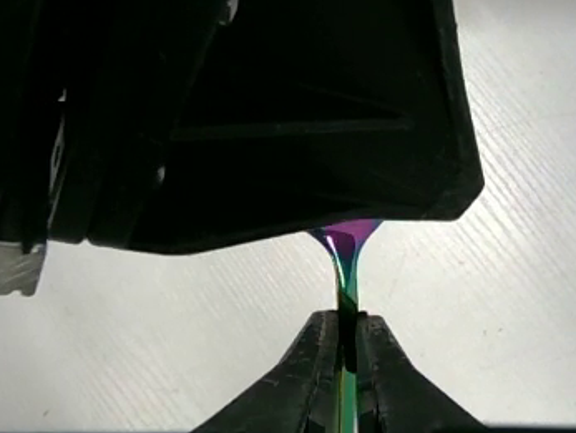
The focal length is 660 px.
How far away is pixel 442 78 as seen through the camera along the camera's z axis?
105 millimetres

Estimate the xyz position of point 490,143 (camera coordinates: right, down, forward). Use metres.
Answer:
(0.114, -0.041, 0.360)

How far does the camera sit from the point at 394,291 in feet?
1.152

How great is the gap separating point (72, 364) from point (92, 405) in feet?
0.084

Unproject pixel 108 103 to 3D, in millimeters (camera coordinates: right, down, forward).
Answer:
(-20, -13, 77)

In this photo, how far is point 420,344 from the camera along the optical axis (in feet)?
1.125

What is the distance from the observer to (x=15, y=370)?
0.375 meters

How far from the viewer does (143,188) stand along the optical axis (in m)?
0.088

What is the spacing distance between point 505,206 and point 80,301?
0.798 ft

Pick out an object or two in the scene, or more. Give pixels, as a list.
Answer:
- slim green-to-purple metal utensil (347, 277)

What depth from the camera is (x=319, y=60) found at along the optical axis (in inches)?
3.85

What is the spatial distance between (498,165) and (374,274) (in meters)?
0.093

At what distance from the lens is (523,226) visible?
348mm

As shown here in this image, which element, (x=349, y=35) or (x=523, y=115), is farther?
(x=523, y=115)

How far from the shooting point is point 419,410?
8.6cm

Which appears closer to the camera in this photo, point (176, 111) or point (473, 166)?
point (176, 111)

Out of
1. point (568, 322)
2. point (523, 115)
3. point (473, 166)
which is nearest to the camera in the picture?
point (473, 166)

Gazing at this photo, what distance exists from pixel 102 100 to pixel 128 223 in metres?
0.021
